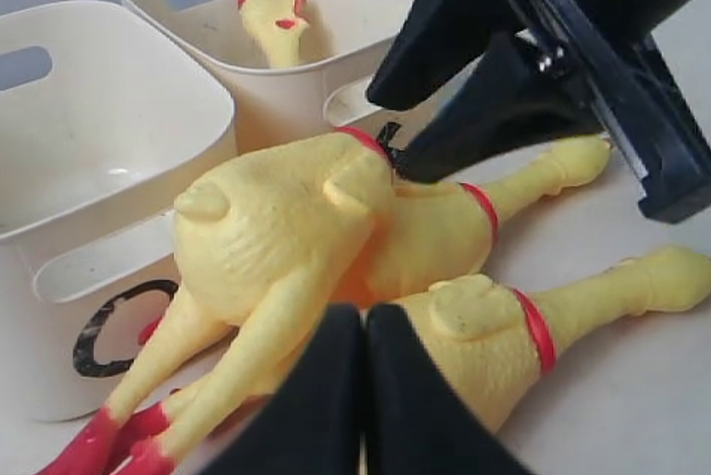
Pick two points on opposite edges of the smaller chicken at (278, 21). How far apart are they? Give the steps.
Physical span ≈ 5.2 cm
Edges: (244, 27), (304, 17)
Span in pixels = sqrt((304 - 244)^2 + (27 - 17)^2) = 61 px
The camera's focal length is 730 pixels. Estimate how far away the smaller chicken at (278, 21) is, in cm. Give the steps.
Distance = focal length * physical span / span in pixels = 730 * 5.2 / 61 = 62.2 cm
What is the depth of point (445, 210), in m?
0.429
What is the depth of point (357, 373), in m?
0.093
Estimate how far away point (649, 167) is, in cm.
20.7
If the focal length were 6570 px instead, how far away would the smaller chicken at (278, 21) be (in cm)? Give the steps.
Distance = focal length * physical span / span in pixels = 6570 * 5.2 / 61 = 560.1 cm
